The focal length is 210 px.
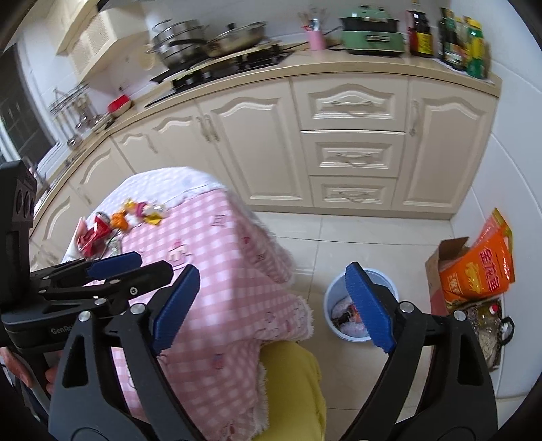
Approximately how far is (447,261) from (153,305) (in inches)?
42.75

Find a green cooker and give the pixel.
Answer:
[373, 34]

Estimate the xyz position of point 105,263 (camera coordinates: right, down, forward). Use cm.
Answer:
(-15.4, 5.0, 14.3)

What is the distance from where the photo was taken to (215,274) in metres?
0.23

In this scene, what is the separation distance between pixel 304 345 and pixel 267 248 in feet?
1.99

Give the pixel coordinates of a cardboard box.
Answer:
[440, 258]

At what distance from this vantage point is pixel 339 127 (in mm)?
698

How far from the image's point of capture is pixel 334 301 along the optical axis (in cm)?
73.3

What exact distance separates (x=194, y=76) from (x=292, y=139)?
547 millimetres

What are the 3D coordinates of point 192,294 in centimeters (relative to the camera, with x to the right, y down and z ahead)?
(-4.2, 4.4, 9.7)

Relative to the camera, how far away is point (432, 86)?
1.460 feet

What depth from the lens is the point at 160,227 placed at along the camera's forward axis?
0.32 metres

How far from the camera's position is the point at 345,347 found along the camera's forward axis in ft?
2.21

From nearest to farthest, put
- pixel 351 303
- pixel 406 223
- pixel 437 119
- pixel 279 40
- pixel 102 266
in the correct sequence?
pixel 102 266, pixel 437 119, pixel 351 303, pixel 279 40, pixel 406 223

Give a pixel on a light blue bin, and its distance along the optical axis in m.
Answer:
[330,295], 0.647 m

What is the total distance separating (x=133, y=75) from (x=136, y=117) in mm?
837

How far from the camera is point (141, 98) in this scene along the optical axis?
1.35m

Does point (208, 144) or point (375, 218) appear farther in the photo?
point (375, 218)

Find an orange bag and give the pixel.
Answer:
(481,268)

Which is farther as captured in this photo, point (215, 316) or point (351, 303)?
point (351, 303)

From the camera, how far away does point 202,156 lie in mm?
997
